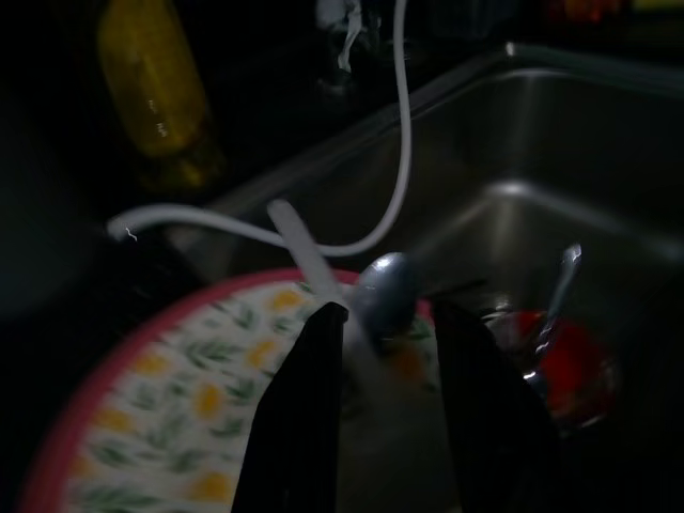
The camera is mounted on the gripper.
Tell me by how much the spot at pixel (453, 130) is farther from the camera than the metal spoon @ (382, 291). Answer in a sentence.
Along the optical axis, the spot at pixel (453, 130) is offset behind the metal spoon @ (382, 291) by 32.1 centimetres.
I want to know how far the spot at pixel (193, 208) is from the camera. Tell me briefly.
The spot at pixel (193, 208) sits 36.8 centimetres from the camera.
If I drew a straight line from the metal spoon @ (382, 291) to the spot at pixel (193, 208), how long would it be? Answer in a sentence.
In the real scene, the metal spoon @ (382, 291) and the spot at pixel (193, 208) are separated by 20.4 centimetres, point to point.
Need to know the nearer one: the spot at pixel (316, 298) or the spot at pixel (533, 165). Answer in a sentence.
Between the spot at pixel (316, 298) and the spot at pixel (533, 165), the one more in the foreground is the spot at pixel (316, 298).
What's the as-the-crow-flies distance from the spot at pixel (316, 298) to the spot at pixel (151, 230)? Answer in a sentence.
Going straight from the spot at pixel (316, 298) to the spot at pixel (151, 230) covers 17.5 centimetres.
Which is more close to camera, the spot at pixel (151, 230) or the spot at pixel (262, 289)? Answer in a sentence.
Comparing the spot at pixel (151, 230) with the spot at pixel (262, 289), the nearer to the camera is the spot at pixel (262, 289).
